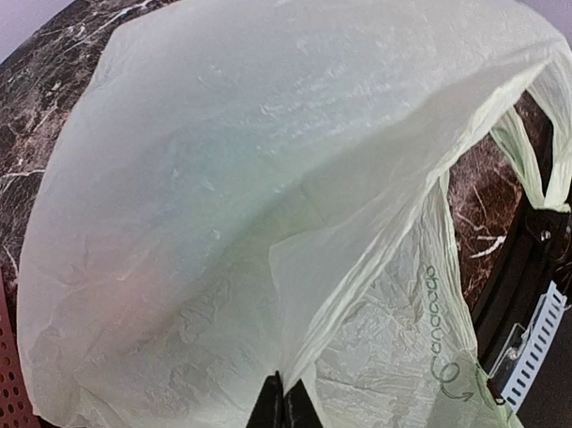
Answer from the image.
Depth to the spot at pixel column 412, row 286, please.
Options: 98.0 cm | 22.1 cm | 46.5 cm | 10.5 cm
22.1 cm
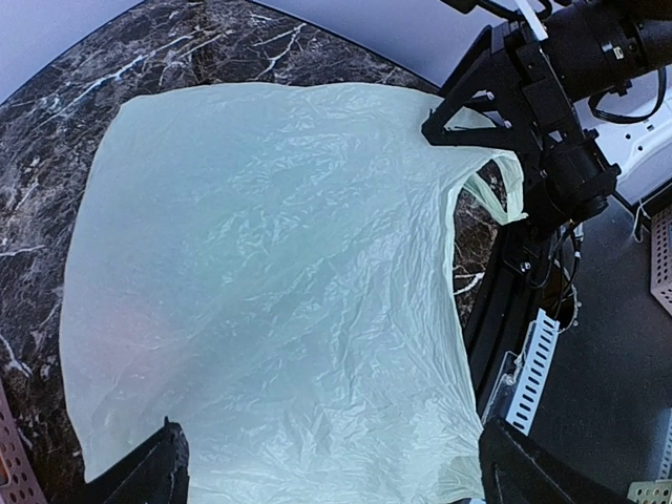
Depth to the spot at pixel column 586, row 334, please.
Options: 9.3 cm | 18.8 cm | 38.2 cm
38.2 cm
